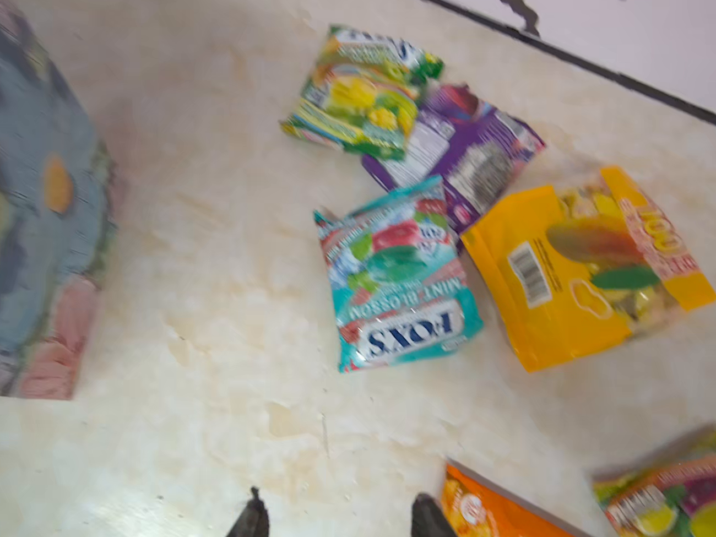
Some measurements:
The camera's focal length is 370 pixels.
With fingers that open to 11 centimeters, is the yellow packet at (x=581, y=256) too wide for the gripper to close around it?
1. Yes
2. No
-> 1. Yes
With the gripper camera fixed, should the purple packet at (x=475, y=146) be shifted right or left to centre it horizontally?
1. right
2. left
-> 2. left
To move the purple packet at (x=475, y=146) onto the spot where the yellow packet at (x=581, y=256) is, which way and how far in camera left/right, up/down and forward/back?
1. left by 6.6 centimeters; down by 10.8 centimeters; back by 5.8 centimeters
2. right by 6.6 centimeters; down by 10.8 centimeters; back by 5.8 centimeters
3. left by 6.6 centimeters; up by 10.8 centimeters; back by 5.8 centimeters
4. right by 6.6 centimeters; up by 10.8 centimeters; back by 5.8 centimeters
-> 2. right by 6.6 centimeters; down by 10.8 centimeters; back by 5.8 centimeters
